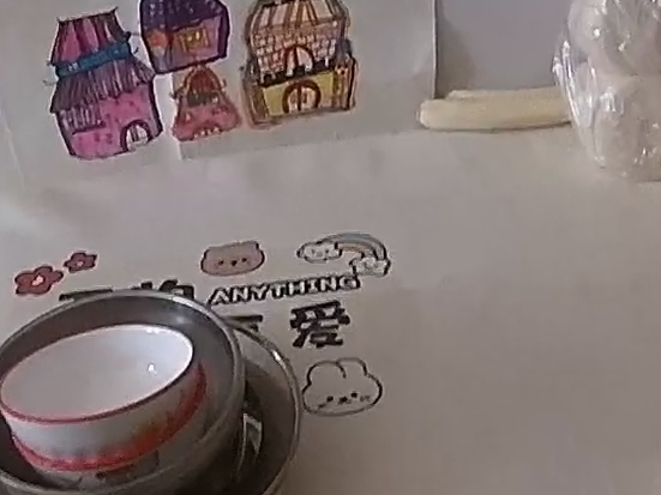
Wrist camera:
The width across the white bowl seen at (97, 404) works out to 8 centimetres.
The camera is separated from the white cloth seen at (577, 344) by 46 centimetres.
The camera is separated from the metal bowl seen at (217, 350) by 39 centimetres.
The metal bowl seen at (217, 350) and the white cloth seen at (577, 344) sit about 20 centimetres from each other.
